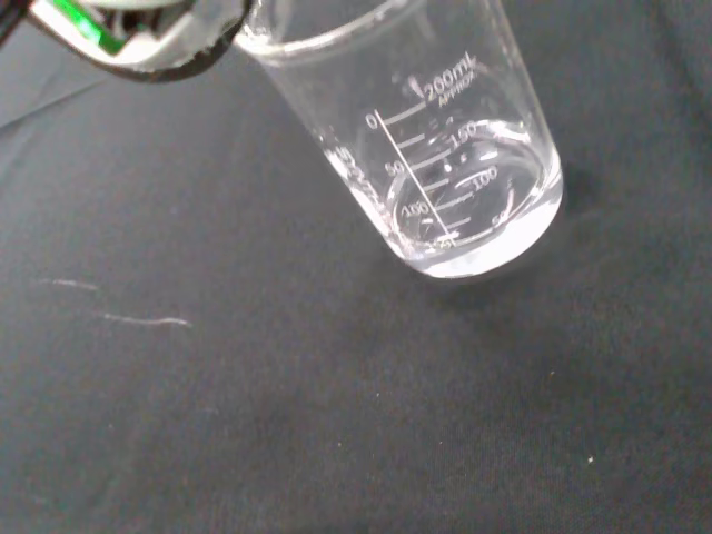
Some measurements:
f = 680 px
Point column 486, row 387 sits 19.9cm from the camera.
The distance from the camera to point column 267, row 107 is 37.1cm.
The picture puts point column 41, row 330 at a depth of 34.0cm.
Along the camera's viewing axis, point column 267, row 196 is 31.8cm out.
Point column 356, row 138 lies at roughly 19.3cm from the camera.
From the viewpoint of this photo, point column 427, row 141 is 19.3cm away.
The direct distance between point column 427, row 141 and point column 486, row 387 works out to 7.3cm.
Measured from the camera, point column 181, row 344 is 28.0cm away.
